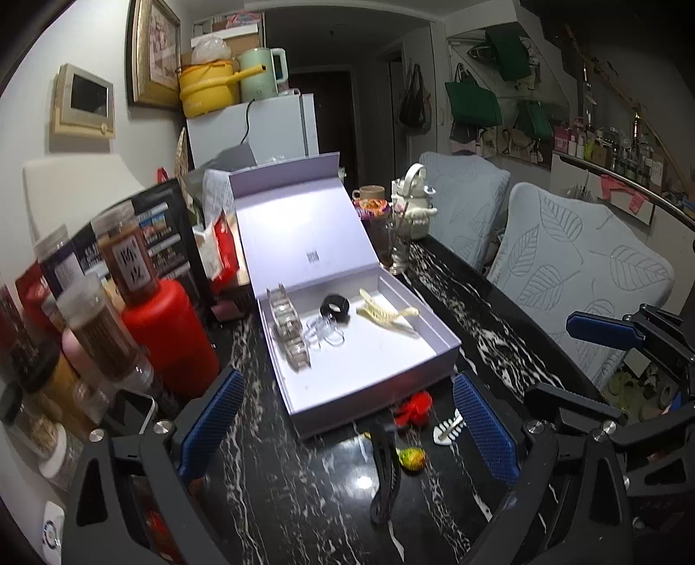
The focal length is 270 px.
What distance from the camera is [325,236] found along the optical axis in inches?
18.56

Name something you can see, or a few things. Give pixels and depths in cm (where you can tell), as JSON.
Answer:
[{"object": "open lavender box", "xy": [439, 347]}, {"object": "clear clip", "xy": [324, 332]}, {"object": "long black clip", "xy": [385, 472], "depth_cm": 22.5}, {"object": "metallic clip", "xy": [289, 332], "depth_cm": 37.3}]

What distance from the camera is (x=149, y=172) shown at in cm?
58.1

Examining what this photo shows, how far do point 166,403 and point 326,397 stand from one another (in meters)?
0.207

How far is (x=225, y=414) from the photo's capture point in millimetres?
88

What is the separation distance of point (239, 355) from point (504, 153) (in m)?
2.549

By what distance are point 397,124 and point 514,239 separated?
2768 millimetres

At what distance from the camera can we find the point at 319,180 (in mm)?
518

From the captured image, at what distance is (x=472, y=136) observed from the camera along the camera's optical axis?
158.1cm

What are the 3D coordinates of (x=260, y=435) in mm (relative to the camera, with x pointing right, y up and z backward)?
(-105, -172, -281)

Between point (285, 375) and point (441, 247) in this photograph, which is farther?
point (441, 247)

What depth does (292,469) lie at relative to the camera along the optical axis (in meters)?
0.245

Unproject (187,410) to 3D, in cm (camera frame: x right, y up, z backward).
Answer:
(-5.5, -4.0, -7.5)

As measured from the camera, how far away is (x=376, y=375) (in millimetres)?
346

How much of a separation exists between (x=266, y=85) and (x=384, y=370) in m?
1.069

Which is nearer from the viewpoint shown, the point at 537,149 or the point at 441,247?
the point at 441,247

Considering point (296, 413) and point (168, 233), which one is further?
point (168, 233)

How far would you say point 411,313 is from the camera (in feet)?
1.283
